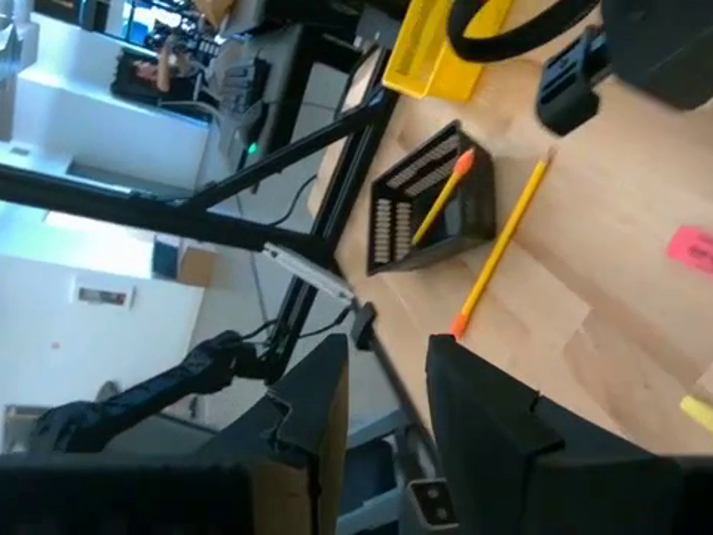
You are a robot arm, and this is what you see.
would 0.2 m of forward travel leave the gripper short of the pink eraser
No
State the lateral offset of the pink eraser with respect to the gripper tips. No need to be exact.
Right 0.19 m
